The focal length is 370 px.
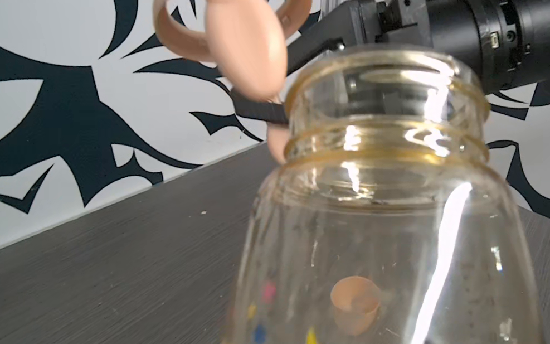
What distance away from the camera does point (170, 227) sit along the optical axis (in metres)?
0.590

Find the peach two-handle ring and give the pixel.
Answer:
(229,17)

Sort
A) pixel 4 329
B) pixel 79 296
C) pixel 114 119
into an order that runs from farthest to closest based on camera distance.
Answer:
pixel 114 119 → pixel 79 296 → pixel 4 329

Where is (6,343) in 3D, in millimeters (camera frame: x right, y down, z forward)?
(-245, 156, 438)

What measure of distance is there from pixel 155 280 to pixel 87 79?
0.909ft

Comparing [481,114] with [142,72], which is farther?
[142,72]

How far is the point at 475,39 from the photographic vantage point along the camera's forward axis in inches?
6.90

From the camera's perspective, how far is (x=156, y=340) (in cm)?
42.7

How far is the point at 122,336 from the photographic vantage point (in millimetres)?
434

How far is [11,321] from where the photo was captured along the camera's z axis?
461 mm

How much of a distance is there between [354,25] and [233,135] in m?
0.629

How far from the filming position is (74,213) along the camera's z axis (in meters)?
0.639

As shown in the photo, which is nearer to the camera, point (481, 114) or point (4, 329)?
point (481, 114)

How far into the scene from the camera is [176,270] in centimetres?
51.6

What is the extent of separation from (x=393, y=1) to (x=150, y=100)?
21.61 inches

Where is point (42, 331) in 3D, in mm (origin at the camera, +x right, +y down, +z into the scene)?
(-221, 151, 447)

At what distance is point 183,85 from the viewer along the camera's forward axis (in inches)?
27.22

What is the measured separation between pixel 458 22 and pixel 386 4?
0.126ft
